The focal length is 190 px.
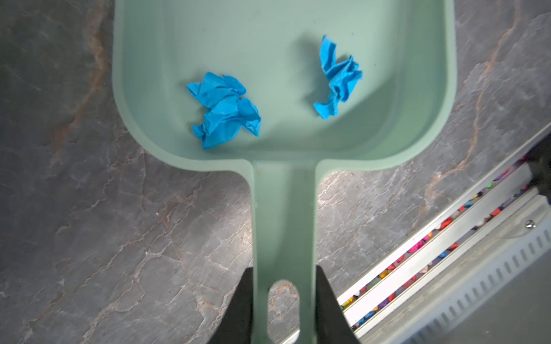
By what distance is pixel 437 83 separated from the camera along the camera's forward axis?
3.33 inches

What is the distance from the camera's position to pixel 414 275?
212mm

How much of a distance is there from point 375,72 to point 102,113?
0.601 ft

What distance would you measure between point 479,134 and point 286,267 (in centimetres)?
22.4

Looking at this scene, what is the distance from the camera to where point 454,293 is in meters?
0.216

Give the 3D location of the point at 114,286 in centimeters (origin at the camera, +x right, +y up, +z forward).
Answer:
(-13.9, -9.2, 16.3)

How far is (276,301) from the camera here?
0.078 m

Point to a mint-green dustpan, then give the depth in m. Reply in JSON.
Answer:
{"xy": [283, 74], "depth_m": 0.115}

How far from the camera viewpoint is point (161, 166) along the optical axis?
0.150 metres

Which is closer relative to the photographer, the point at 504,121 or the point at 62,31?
the point at 62,31

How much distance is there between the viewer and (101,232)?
0.502ft

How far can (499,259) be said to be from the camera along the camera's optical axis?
0.708ft

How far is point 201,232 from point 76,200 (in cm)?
9.4

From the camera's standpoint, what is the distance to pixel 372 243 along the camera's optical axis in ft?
0.619

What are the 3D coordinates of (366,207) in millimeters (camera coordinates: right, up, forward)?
(81, -33, 180)

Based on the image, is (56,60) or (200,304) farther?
(200,304)

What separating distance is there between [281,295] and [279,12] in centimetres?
14.1
